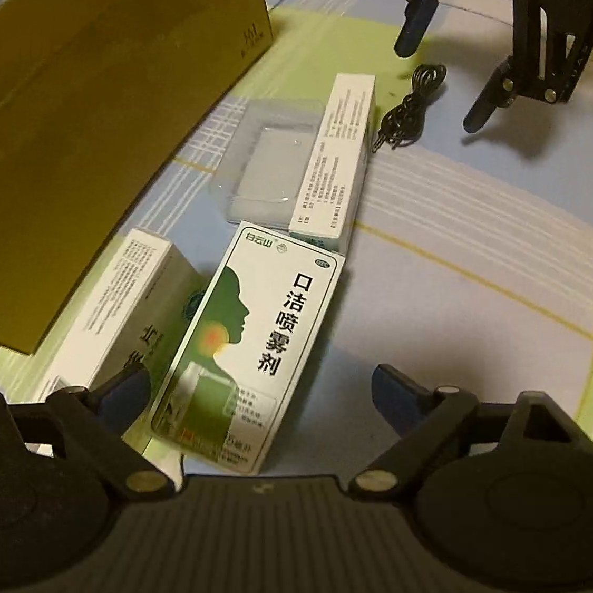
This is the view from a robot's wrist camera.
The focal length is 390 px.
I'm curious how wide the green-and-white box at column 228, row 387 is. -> 5.4 cm
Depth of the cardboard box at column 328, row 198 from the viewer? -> 19.3 cm
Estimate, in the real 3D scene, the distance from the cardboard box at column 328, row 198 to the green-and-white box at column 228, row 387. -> 10.3 cm
